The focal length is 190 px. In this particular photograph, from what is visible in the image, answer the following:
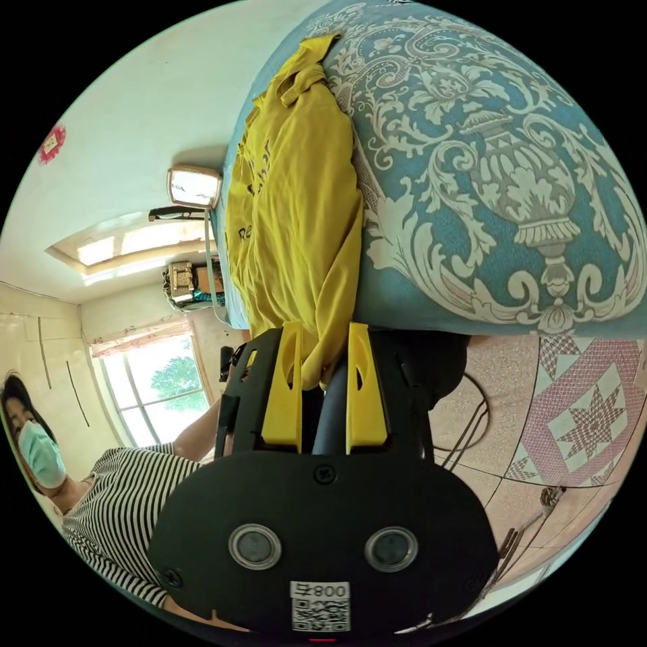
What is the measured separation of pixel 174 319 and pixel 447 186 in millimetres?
4298

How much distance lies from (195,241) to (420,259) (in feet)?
10.299

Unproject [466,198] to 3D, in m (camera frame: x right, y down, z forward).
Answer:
(0.108, -0.100, 0.100)

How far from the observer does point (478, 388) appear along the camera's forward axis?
25.26 inches

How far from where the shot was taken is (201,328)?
134.12 inches

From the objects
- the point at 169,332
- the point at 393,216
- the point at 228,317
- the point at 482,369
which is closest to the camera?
the point at 393,216

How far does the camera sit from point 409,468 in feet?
0.147

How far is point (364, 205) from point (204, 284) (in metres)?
3.414

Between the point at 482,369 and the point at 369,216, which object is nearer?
the point at 369,216

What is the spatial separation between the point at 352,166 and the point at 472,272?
0.602ft

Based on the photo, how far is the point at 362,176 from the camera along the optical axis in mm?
173

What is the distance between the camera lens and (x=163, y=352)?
3.087 metres

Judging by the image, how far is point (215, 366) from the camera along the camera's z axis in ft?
11.910

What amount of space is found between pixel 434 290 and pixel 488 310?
0.050 m

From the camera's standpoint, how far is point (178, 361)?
3.313 metres

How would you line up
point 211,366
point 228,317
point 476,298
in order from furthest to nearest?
point 211,366, point 228,317, point 476,298

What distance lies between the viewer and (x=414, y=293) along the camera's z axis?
6.54 inches

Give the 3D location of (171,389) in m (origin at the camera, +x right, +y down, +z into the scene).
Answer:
(-3.451, 1.347, 3.262)

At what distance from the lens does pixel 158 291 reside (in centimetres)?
280.3

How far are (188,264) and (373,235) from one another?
332.8cm

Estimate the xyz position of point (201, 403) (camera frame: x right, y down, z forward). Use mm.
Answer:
(-2933, 1758, 3704)

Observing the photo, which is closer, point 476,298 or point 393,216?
point 476,298

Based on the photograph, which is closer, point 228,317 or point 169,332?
point 228,317
